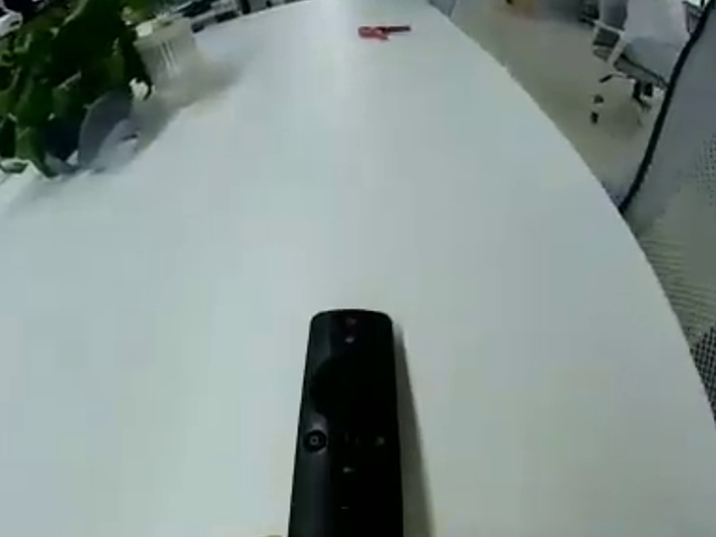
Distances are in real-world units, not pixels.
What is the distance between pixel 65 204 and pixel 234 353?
0.374m

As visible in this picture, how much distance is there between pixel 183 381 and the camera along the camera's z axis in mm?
189

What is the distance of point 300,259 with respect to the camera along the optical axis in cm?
23.6

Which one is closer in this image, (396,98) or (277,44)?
(396,98)

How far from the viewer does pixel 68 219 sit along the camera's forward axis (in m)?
0.357

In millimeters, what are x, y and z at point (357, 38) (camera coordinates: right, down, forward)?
(1, -385, 583)

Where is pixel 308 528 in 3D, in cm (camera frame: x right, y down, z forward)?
(-1.4, 7.4, 9.7)

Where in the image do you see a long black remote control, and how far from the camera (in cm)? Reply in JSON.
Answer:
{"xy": [349, 458], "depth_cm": 11.3}

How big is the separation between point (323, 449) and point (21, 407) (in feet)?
0.801

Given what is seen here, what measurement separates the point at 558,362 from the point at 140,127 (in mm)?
582

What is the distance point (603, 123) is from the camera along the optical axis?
1648mm

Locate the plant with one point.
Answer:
(74,48)

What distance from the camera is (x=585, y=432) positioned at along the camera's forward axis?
5.47 inches

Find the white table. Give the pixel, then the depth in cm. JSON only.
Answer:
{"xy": [102, 424], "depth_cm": 17.7}

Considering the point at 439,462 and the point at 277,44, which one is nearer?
the point at 439,462

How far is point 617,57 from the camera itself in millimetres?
1419

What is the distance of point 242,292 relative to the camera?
225mm

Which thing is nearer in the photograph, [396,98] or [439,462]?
[439,462]

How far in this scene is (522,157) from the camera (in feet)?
0.912

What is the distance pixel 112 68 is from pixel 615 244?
57.6 cm
